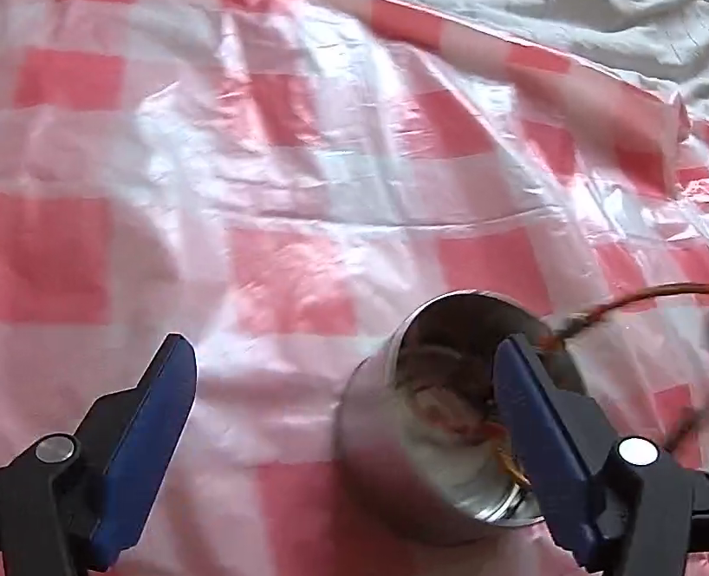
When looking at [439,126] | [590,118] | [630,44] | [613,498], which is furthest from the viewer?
[630,44]

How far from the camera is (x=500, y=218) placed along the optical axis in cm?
30.5

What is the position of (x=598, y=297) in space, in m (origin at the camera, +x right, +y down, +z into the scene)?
(0.138, 0.009, 0.281)

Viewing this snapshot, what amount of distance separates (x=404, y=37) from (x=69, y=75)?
0.239 m

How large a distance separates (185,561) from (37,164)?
173 mm

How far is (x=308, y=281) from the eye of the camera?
0.244m

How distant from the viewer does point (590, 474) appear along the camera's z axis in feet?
0.266

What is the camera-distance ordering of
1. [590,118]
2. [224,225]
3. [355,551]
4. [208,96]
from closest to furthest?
1. [355,551]
2. [224,225]
3. [208,96]
4. [590,118]

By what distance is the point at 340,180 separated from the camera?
282 millimetres

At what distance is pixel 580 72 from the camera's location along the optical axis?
15.46 inches

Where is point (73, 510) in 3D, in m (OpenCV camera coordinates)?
(-0.044, 0.037, 0.071)

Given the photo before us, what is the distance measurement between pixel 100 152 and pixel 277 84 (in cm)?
12.1

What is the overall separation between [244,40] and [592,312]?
0.863ft

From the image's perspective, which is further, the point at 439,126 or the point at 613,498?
the point at 439,126

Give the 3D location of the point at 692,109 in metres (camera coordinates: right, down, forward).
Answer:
(0.433, -0.208, 0.551)

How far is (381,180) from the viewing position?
0.967ft

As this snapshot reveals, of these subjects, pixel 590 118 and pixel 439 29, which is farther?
pixel 590 118

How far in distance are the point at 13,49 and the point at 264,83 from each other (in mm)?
152

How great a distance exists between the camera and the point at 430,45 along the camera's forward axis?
0.367m

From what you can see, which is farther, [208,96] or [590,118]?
[590,118]

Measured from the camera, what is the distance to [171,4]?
29.1 centimetres

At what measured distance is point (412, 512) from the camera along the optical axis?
0.187m

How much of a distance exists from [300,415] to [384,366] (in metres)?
0.045
